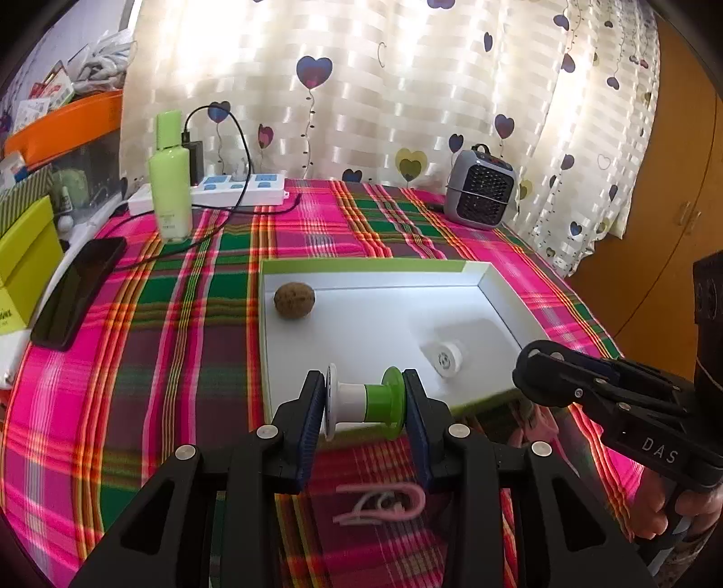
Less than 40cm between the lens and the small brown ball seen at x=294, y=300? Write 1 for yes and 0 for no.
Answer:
1
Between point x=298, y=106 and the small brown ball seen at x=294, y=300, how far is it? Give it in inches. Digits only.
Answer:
15.8
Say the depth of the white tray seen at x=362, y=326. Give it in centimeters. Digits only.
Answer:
23.2
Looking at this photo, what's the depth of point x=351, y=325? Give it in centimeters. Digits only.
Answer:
23.0
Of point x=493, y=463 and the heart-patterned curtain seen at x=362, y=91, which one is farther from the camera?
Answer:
heart-patterned curtain seen at x=362, y=91
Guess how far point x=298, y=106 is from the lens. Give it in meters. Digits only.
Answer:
0.392
